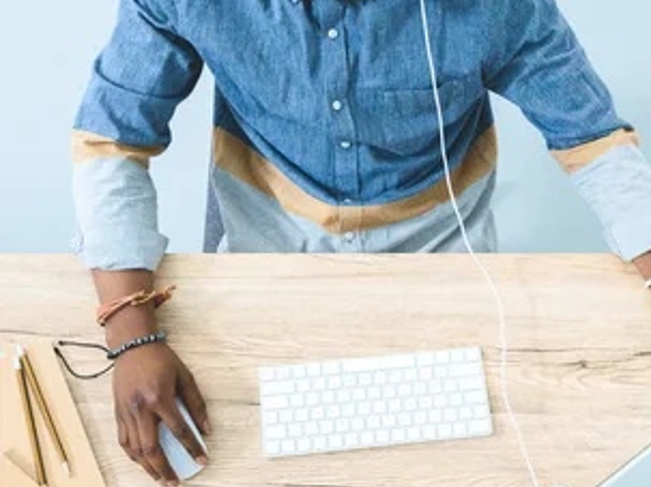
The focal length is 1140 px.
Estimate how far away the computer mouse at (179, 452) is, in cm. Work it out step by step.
Edge pixels: (162, 421), (193, 478)
Real size across the view ≈ 6.5 cm
Apparent size = √((193 - 162)² + (478 - 421)²) = 65 px
Distance from the camera = focal length × real size / apparent size = 1140 × 6.5 / 65 = 114.0 cm
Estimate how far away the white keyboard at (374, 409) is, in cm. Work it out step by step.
Edge pixels: (261, 415), (488, 393)
Real size across the view ≈ 23.5 cm
Apparent size = √((488 - 261)² + (415 - 393)²) = 228 px
Distance from the camera = focal length × real size / apparent size = 1140 × 23.5 / 228 = 117.5 cm
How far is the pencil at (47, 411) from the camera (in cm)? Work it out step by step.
Edge pixels: (21, 353), (68, 474)
Real size across the view ≈ 13.2 cm
Apparent size = √((68 - 21)² + (474 - 353)²) = 130 px
Distance from the camera = focal length × real size / apparent size = 1140 × 13.2 / 130 = 115.8 cm
